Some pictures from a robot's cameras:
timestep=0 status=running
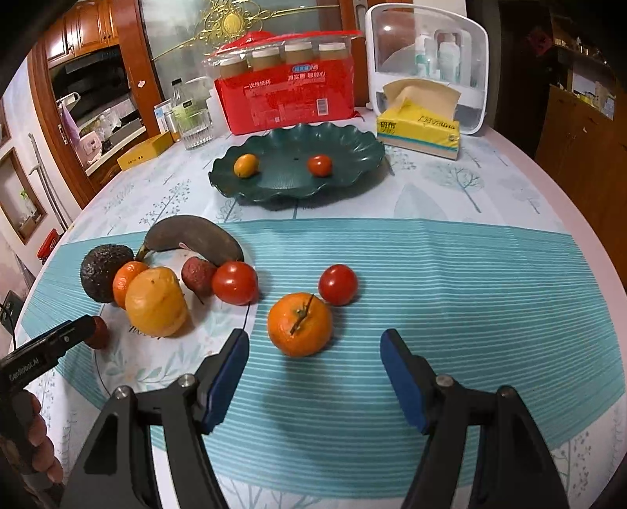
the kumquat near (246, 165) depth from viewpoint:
28.8 centimeters
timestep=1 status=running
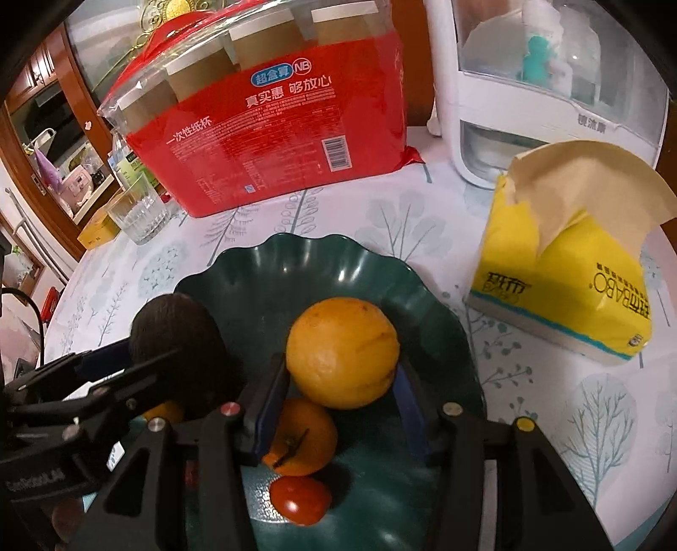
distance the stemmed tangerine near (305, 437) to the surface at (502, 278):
12.3 centimeters
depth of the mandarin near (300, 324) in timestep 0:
12.9 centimeters
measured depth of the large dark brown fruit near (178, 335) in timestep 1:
12.8 centimeters
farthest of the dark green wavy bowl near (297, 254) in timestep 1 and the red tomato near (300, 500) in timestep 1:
The dark green wavy bowl
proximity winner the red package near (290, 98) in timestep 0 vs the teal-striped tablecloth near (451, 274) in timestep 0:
The teal-striped tablecloth
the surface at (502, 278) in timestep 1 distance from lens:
11.7 centimeters
